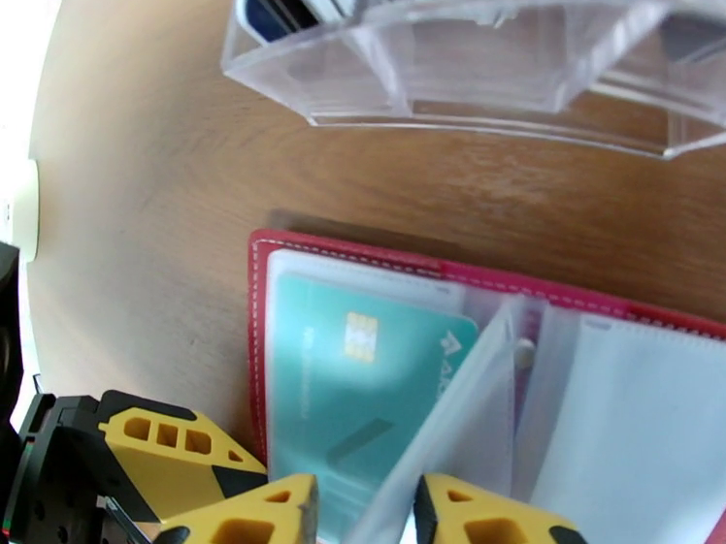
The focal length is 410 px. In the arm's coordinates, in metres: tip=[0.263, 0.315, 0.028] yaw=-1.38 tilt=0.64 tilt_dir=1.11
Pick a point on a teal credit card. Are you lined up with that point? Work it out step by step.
Teal credit card: at (362, 365)
Where the gripper would land, going straight down: (393, 477)
Offset right in the picture ≈ -0.012 m
Offset up in the picture ≈ 0.026 m
Picture right, in the arm's axes = (cos(yaw), sin(yaw)) = (cos(-1.38), sin(-1.38)) = (0.190, -0.982)
Picture up, in the arm's axes = (-sin(yaw), cos(yaw)) = (0.982, 0.190)
Move = offset right × picture right + offset up × picture up = -0.012 × (0.190, -0.982) + 0.026 × (0.982, 0.190) = (0.023, 0.017) m
Goal = tip + move = (0.263, 0.315) + (0.023, 0.017) = (0.286, 0.332) m
Length of the move = √(0.023² + 0.017²) = 0.029 m
Lined up (within 0.02 m)? 0.029 ≥ 0.02, so no
